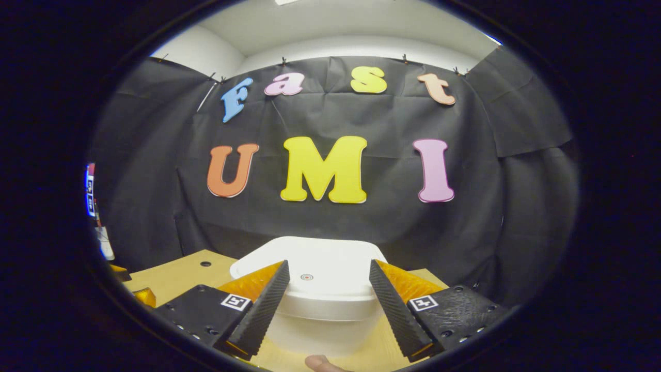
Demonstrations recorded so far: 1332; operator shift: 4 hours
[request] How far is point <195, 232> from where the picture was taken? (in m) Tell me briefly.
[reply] Its depth is about 0.676m.
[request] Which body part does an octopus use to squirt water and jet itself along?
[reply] An octopus jets along by squirting water through its siphon.
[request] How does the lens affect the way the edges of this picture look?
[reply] The wide fisheye-style lens gives a curved view surrounded by a dark border.
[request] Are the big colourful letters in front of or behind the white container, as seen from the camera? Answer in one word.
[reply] Behind
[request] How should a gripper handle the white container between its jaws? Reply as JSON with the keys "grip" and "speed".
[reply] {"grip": "gentle but firm, on opposite sides", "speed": "slow"}
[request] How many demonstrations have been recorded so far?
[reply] So far, 1332 demonstrations have been recorded.
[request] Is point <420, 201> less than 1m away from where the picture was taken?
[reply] Yep
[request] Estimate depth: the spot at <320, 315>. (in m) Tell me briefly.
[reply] The spot at <320, 315> sits about 0.129m away.
